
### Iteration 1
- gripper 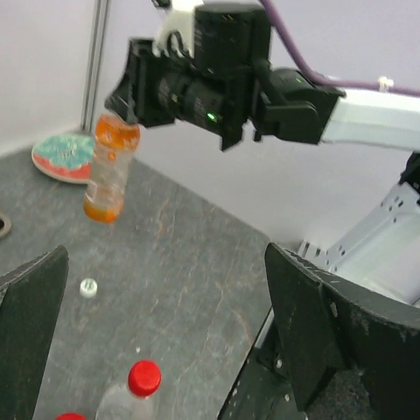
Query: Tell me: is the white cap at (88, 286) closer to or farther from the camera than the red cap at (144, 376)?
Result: farther

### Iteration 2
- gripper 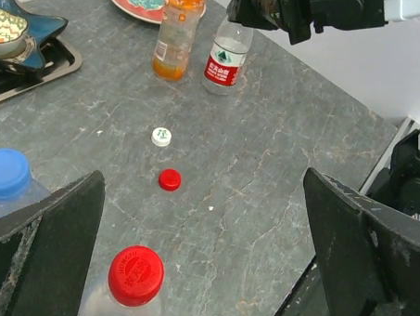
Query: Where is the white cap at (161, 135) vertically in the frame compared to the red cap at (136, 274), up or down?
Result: up
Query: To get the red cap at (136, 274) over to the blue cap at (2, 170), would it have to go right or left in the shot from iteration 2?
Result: left
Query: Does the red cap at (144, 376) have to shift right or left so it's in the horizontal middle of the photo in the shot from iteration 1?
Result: right
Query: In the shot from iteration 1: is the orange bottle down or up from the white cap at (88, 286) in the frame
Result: up
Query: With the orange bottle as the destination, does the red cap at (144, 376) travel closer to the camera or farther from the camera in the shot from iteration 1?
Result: farther
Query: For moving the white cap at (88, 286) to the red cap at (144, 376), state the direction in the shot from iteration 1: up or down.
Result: down
